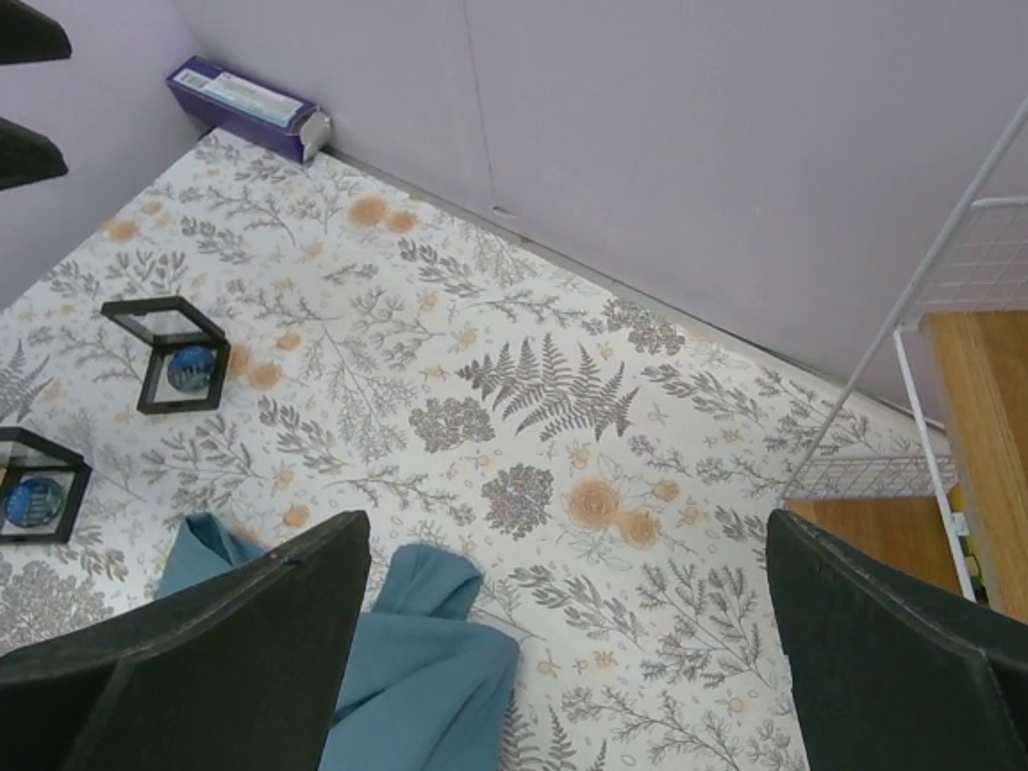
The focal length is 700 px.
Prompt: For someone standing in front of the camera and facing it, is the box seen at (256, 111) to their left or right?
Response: Right.

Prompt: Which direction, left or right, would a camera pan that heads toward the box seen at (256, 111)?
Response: Left.

